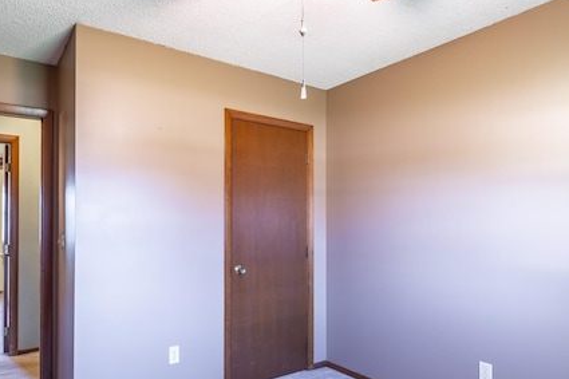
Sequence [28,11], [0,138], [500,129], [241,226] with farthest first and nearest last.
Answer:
1. [0,138]
2. [241,226]
3. [500,129]
4. [28,11]

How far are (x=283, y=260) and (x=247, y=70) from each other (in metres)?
1.54

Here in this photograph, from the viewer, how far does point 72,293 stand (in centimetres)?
223

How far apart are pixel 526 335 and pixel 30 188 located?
4.24m

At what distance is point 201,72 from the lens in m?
2.89

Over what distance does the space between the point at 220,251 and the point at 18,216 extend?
2269mm

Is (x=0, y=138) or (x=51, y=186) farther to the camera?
(x=0, y=138)

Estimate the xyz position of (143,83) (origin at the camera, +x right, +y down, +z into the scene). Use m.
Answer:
(-0.94, -0.70, 2.59)

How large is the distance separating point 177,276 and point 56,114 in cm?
152

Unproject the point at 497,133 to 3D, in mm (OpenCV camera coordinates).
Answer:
(1245, -325, 2561)

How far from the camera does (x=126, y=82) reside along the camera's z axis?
2.51 meters

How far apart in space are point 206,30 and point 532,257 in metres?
2.31

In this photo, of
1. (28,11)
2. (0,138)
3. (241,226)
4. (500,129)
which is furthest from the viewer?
(0,138)

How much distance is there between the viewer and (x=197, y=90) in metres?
2.86

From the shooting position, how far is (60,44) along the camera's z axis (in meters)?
2.59

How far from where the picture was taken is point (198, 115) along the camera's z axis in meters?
2.84

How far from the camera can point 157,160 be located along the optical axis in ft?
8.56

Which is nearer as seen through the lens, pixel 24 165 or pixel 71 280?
pixel 71 280

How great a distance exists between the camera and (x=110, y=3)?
2144 millimetres

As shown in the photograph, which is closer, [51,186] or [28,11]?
[28,11]

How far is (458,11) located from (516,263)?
146 cm

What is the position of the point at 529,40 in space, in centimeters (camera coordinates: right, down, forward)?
(135, -82, 246)

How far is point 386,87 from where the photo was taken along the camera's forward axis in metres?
3.21
